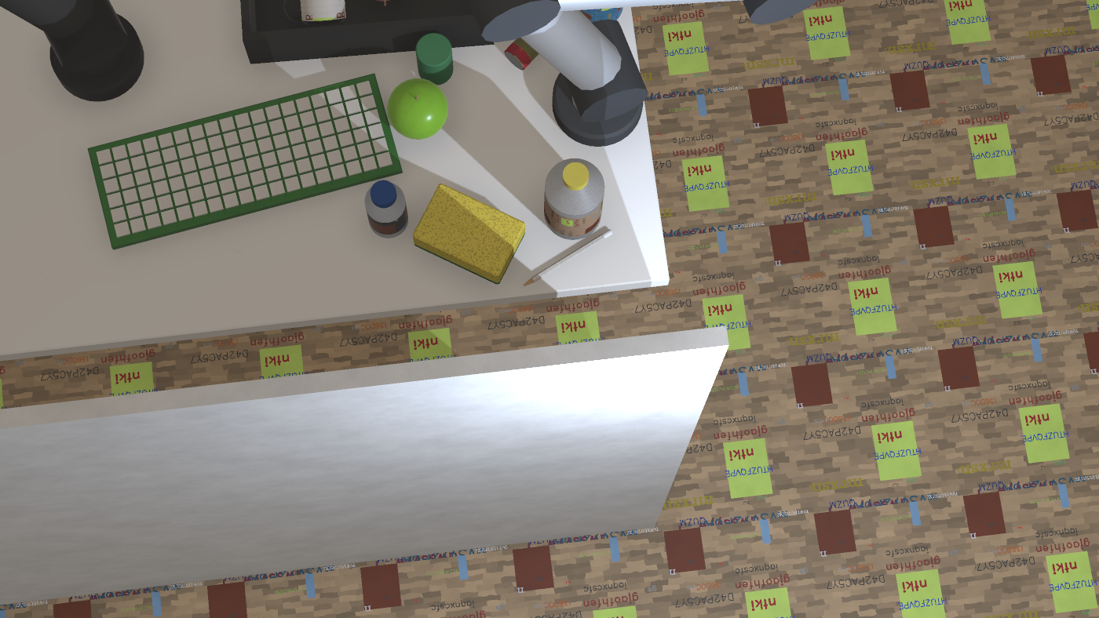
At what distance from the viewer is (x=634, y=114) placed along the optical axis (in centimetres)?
251.8

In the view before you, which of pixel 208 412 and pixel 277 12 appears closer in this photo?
pixel 208 412

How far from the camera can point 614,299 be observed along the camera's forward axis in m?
3.338

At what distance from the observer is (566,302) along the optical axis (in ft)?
10.942

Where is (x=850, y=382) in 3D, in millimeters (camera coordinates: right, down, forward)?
(477, 116, 3308)

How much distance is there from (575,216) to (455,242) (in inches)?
5.92

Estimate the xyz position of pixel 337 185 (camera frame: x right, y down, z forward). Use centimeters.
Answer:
(-25.5, -14.9, 251.1)

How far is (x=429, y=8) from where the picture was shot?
2583mm

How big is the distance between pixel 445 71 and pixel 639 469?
0.589 m

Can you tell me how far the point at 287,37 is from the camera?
2494 millimetres

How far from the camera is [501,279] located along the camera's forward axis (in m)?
2.494

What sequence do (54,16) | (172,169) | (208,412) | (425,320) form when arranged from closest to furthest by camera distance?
(208,412) < (54,16) < (172,169) < (425,320)

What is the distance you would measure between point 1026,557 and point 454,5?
1321 millimetres

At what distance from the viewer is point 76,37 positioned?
2.389m

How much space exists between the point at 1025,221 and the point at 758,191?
434 millimetres

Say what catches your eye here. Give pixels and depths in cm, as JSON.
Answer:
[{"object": "keyboard", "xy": [244, 161], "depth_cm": 251.7}, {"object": "cylinder", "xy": [434, 58], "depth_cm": 250.0}]

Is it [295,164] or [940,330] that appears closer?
[295,164]

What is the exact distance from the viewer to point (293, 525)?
9.257 feet
